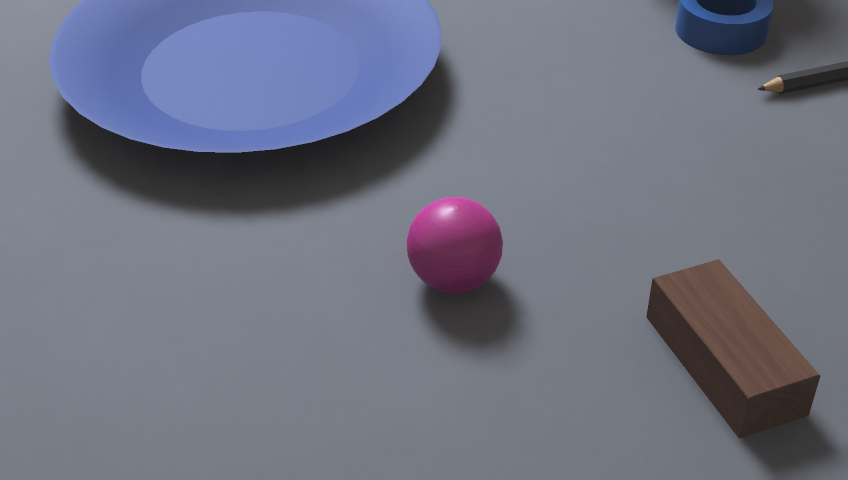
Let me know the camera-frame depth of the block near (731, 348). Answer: ~473 millimetres.
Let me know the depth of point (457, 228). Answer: ~504 millimetres.
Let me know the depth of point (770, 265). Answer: ~543 millimetres.
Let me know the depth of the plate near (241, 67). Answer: ~654 millimetres.
